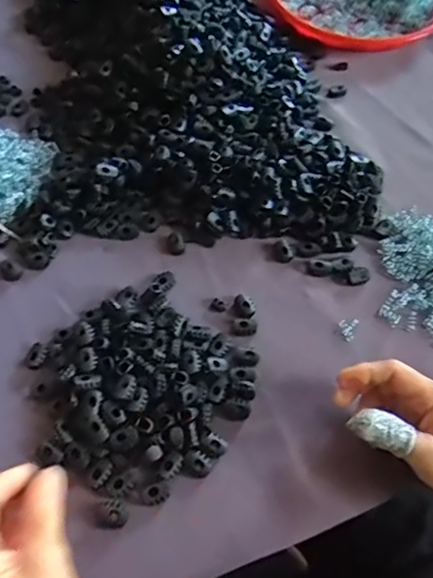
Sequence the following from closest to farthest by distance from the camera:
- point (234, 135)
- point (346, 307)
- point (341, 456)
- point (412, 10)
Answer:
point (341, 456) < point (346, 307) < point (234, 135) < point (412, 10)

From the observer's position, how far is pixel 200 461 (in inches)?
16.05

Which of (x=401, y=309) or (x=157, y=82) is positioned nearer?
(x=401, y=309)

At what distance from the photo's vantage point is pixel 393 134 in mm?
599

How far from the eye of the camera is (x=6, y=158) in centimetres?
54.4

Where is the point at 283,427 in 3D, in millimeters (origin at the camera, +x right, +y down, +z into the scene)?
(54, 111, 430)

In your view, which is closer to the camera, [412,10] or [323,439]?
[323,439]

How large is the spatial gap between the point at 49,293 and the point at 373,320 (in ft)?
0.992

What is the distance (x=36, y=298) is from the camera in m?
0.477

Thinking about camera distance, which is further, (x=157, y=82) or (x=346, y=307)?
(x=157, y=82)

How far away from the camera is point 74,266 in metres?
0.497

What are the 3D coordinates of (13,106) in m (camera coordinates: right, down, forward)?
(-0.245, -0.219, 0.591)

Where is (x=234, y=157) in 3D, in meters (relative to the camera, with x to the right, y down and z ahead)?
(0.018, -0.136, 0.517)

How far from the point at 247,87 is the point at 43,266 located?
0.295m

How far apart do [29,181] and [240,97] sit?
9.87 inches

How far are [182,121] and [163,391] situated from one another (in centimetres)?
29.0

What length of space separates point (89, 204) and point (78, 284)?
0.086 meters

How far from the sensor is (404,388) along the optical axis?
38.8 cm

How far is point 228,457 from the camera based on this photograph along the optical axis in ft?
1.370

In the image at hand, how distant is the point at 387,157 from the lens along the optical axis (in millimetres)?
571

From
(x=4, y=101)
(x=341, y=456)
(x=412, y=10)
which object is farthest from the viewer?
(x=412, y=10)

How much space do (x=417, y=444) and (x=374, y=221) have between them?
23.4 cm

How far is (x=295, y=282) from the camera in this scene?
0.493m
